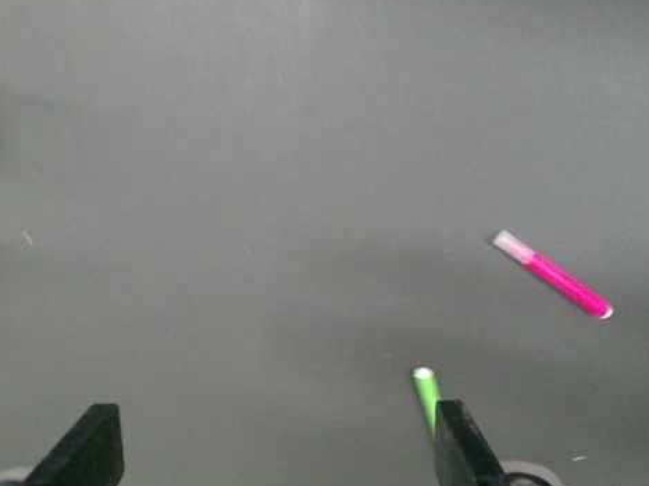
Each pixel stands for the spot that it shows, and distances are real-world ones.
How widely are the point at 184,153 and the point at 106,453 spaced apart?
15.25 inches

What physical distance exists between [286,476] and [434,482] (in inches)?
6.21

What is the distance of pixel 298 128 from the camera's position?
0.485 m

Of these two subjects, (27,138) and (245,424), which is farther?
(245,424)

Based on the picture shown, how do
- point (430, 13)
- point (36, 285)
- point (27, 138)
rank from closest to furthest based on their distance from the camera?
point (430, 13)
point (27, 138)
point (36, 285)

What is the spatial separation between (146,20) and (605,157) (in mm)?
425

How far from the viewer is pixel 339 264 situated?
51.8cm

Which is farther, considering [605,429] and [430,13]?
[605,429]

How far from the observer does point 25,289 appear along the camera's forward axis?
1.762 feet

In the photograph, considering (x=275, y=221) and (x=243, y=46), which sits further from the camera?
(x=275, y=221)

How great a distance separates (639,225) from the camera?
1.633 feet

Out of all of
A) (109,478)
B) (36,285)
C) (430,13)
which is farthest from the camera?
(36,285)

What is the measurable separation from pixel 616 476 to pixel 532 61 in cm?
43.4

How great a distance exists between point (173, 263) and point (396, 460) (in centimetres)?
31.1

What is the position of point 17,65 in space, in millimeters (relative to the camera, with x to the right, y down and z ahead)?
(-280, -162, 479)

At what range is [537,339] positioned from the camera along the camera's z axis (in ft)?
1.742

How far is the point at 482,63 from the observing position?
46.5 cm

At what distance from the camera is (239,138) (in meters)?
0.490

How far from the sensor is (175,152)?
495 mm

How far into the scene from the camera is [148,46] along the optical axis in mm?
471

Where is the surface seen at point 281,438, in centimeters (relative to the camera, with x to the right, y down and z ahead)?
(-4.6, 20.6, 57.1)

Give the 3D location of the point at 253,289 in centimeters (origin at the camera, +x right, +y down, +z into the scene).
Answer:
(-7.0, 4.5, 52.8)

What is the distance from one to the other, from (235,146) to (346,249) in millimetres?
141
